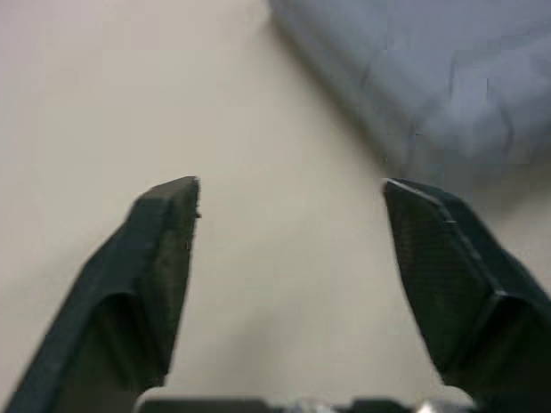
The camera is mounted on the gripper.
Q1. What's the 3D distance the surface at (405, 237) to the surface at (185, 245)?
(A) 2.6 cm
(B) 5.3 cm
A1. (B)

Q2. What's the range from the camera to the surface at (484, 238)?
(A) 6.5 cm
(B) 4.3 cm
A2. (A)

Q3. How far away does the surface at (481, 259) sit from the point where this was shot?
(A) 6.1 cm
(B) 13.0 cm
A3. (A)

Q4. What's the z-distance of the surface at (433, 348) from the camera?
(A) 7.3 cm
(B) 4.1 cm
A4. (A)

Q5. Work out how far the surface at (481, 259) is from the surface at (465, 207). Answer in cm.
A5. 1.5 cm

Q6. Figure out whether the surface at (113, 238) or the surface at (405, 237) is nearer the camera.
(A) the surface at (113, 238)
(B) the surface at (405, 237)
A6. (A)

Q7. Kindly provide the distance between the surface at (113, 238) and the surface at (433, 348).
(A) 6.8 cm
(B) 13.5 cm
(C) 3.4 cm
A7. (A)

